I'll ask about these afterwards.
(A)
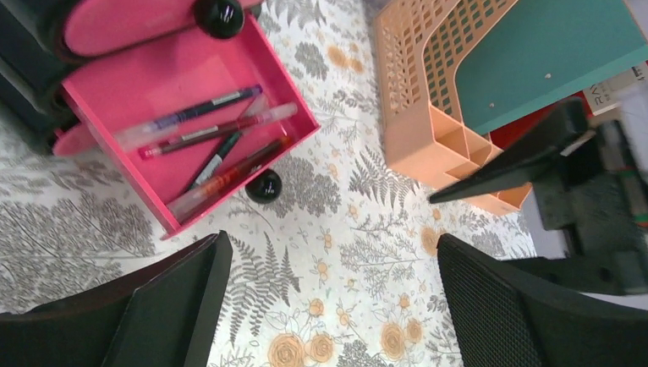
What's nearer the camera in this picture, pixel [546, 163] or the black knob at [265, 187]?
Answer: pixel [546, 163]
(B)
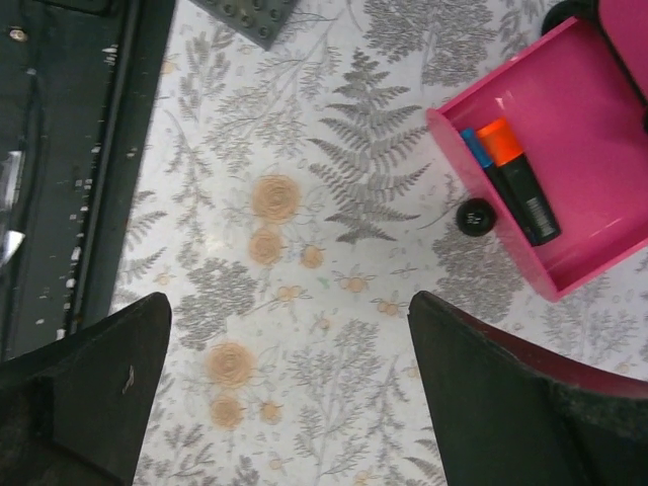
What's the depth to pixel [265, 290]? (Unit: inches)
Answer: 14.4
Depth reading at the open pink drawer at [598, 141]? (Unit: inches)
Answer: 14.4
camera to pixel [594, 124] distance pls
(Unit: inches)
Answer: 14.3
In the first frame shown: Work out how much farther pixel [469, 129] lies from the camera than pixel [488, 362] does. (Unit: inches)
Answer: 20.0
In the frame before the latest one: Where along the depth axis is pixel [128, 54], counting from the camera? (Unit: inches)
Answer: 10.5
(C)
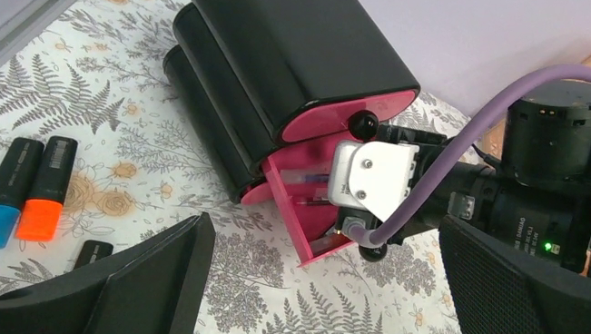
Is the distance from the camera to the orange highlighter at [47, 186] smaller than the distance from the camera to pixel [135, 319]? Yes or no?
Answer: No
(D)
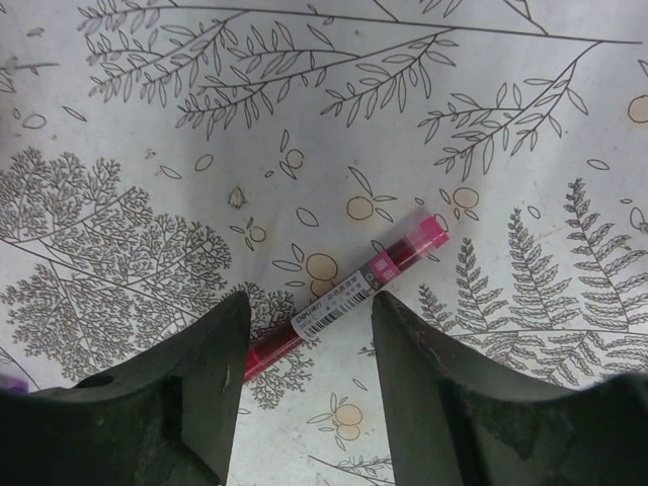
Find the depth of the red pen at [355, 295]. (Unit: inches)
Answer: 5.9
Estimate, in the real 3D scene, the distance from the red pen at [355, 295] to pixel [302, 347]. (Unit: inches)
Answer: 1.2
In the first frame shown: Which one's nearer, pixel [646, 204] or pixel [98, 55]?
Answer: pixel [646, 204]
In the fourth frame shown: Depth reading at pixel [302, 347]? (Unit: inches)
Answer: 6.3
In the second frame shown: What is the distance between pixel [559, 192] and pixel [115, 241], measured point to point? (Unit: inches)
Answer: 14.5
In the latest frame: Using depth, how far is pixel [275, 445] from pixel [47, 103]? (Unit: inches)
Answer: 5.9
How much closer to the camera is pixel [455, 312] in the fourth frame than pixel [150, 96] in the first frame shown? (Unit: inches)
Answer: 4.7
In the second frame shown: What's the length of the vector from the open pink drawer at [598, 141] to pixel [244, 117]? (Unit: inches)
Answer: 11.2
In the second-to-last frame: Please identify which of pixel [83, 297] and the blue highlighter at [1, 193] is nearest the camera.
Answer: pixel [83, 297]
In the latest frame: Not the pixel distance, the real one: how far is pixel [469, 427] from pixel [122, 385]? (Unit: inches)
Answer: 2.1
